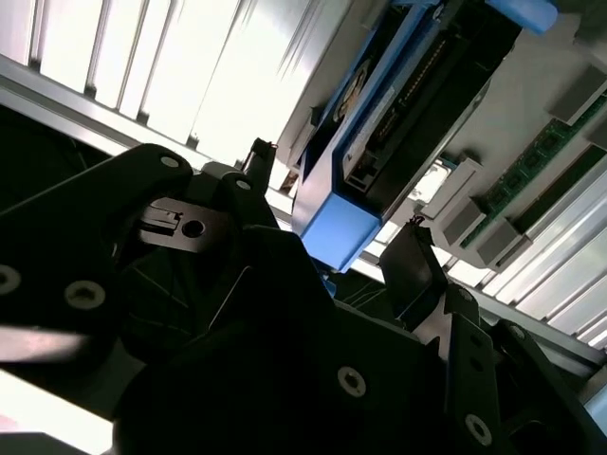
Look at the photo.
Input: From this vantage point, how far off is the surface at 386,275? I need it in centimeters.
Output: 15 centimetres
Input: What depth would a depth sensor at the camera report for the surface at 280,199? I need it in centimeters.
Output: 31 centimetres
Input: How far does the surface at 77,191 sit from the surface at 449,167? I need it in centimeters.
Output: 24 centimetres
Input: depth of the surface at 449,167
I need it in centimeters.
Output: 27 centimetres
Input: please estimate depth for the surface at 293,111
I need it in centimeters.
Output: 27 centimetres
